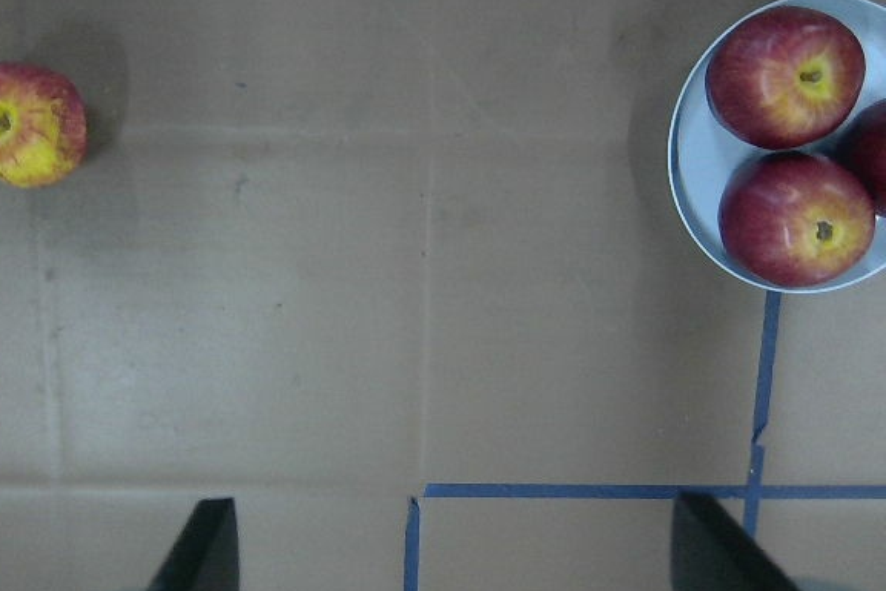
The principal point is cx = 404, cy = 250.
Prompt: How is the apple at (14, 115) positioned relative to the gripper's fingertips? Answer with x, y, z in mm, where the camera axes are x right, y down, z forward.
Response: [-223, -133, 227]

